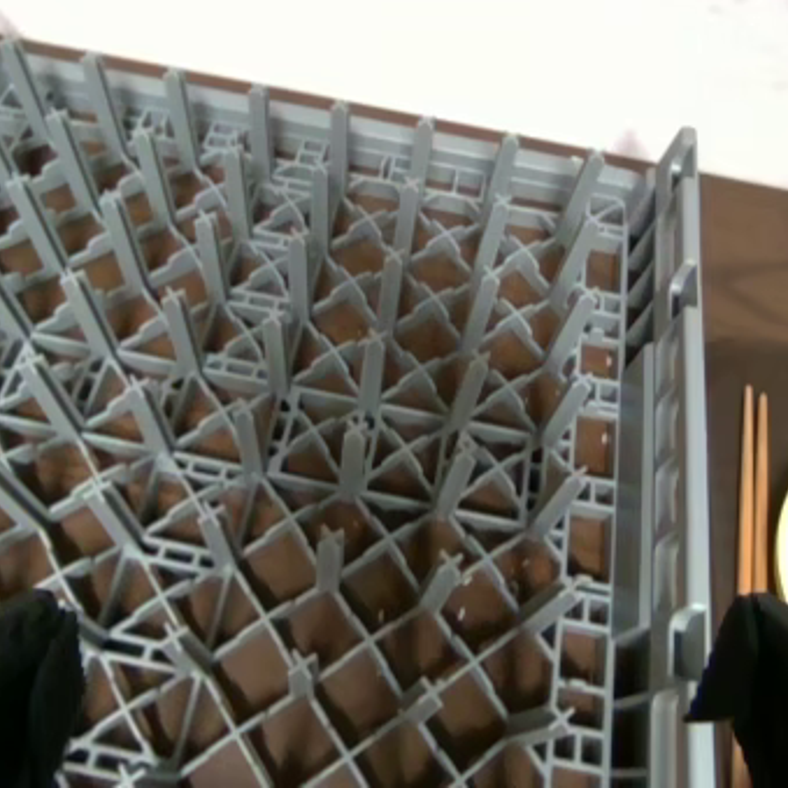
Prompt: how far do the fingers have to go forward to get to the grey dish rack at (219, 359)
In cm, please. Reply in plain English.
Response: Measured along the approach axis, the fingertips are short of the grey dish rack by 34.2 cm.

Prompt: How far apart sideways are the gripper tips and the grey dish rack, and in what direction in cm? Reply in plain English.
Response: With respect to the gripper tips, the lateral displacement of the grey dish rack is 10.1 cm left.

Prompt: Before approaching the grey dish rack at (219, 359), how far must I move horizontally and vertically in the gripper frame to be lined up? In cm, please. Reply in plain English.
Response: To line the gripper up with the grey dish rack at (219, 359) in its own frame, it should move 10.1 cm left and 12.2 cm down.

